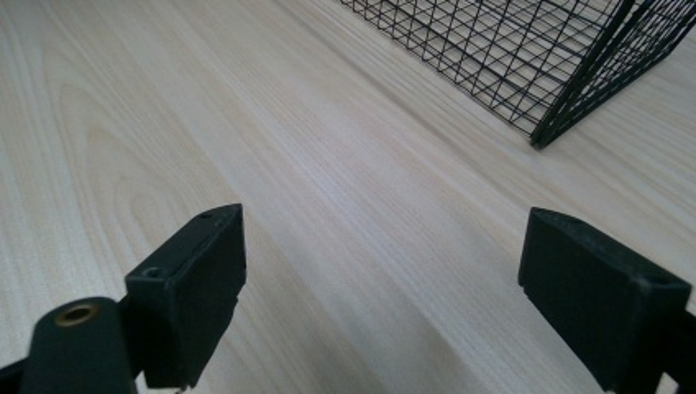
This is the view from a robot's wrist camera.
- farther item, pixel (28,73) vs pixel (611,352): pixel (28,73)
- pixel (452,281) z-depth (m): 0.140
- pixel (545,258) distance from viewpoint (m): 0.086
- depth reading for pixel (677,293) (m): 0.060
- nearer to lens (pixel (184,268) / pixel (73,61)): pixel (184,268)
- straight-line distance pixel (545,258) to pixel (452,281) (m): 0.058
